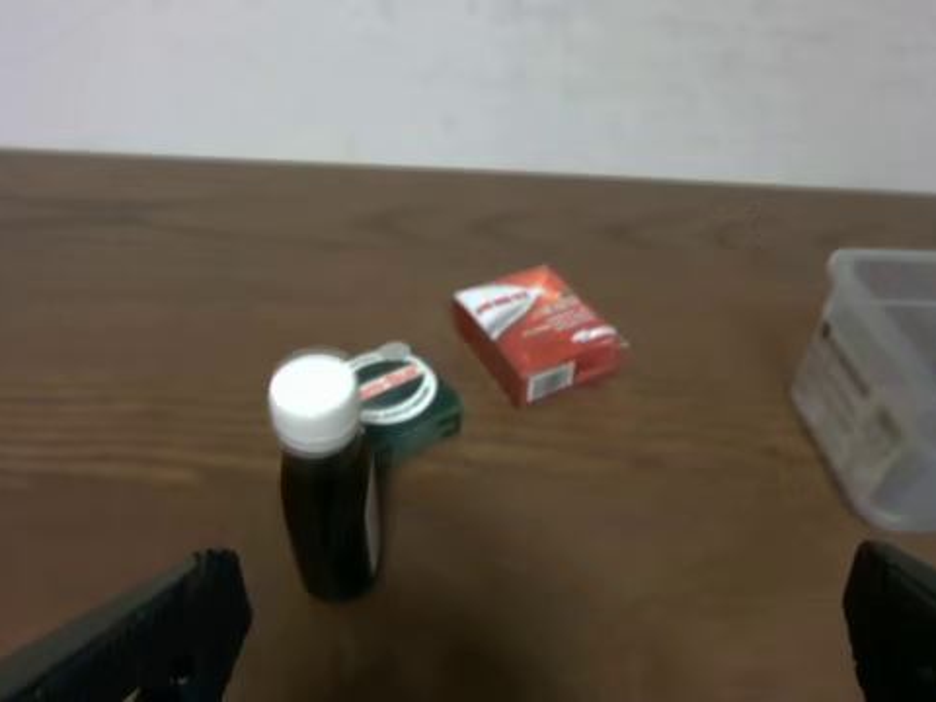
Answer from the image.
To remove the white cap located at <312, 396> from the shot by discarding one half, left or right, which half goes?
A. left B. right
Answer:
A. left
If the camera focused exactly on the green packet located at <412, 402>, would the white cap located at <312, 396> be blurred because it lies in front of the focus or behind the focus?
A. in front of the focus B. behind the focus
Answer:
A. in front of the focus
